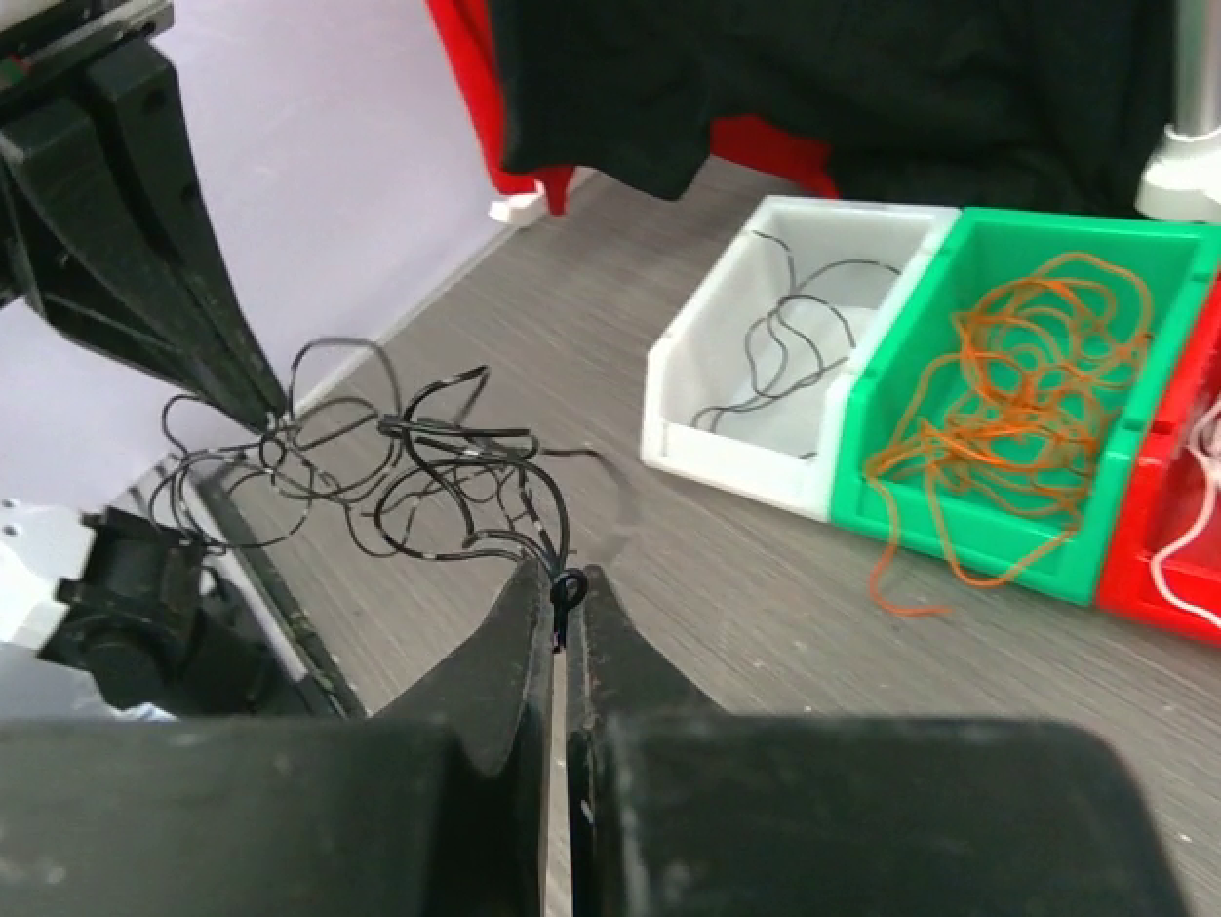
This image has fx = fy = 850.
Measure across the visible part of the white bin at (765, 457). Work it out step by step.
Actual size ≈ 18.5 cm
Edge pixels: (717, 486), (839, 201)
Size in pixels = √((839 - 717)² + (486 - 201)²) = 310 px
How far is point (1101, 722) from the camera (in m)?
0.35
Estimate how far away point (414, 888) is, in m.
0.03
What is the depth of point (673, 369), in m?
0.48
